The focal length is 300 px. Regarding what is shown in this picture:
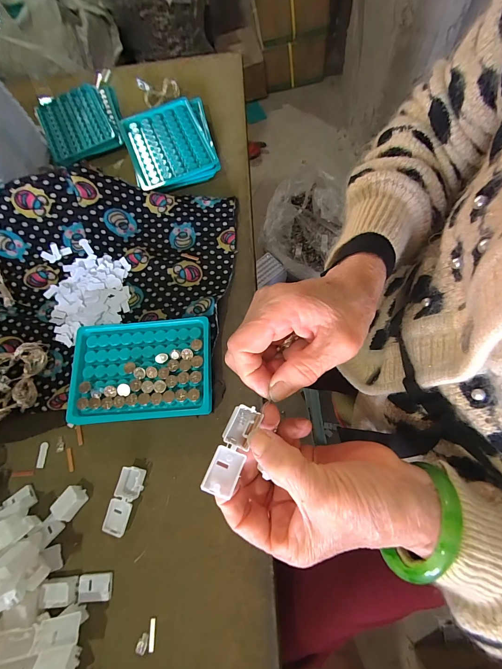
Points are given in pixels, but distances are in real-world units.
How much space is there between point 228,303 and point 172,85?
0.344 m

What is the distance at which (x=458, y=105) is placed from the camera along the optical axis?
234 mm

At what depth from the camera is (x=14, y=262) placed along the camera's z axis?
0.349 meters

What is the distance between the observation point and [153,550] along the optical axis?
0.802 ft

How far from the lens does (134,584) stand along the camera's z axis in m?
0.237

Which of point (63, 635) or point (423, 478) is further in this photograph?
point (63, 635)

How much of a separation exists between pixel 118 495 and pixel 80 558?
0.061 m

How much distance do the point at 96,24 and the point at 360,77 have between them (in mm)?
1045

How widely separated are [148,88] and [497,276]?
0.516m

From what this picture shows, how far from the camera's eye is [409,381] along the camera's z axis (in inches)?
10.60

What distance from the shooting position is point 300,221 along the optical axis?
1.016 meters

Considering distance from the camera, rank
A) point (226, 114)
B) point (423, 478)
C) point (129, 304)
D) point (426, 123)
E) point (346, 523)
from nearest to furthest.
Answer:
1. point (346, 523)
2. point (423, 478)
3. point (426, 123)
4. point (129, 304)
5. point (226, 114)

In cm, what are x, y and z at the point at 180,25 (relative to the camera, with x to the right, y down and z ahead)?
(-27.7, -123.1, 133.4)

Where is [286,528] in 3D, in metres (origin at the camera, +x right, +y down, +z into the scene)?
(0.022, 0.120, 0.171)

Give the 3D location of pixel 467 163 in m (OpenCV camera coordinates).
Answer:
(0.185, -0.143, 0.257)

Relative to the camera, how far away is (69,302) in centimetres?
34.1

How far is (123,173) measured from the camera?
0.423 m

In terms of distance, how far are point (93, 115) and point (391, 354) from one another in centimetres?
50.0

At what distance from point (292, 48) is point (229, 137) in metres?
1.506

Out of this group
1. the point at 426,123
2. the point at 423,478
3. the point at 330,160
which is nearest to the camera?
the point at 423,478

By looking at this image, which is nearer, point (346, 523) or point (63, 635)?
point (346, 523)

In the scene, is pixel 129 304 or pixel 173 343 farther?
pixel 129 304

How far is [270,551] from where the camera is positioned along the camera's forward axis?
0.168 meters
